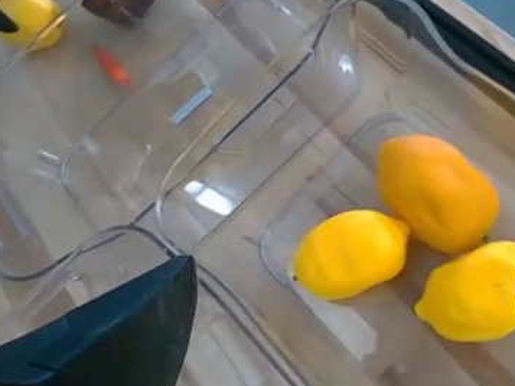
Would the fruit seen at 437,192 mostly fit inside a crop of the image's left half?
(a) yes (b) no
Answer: b
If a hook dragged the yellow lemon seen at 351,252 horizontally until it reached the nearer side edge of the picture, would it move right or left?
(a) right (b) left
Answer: a
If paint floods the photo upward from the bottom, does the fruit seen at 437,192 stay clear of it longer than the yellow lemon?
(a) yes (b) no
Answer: a
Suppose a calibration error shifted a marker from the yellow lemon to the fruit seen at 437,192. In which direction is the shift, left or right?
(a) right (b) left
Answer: a
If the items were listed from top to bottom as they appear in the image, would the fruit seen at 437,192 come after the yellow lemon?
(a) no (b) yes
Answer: a
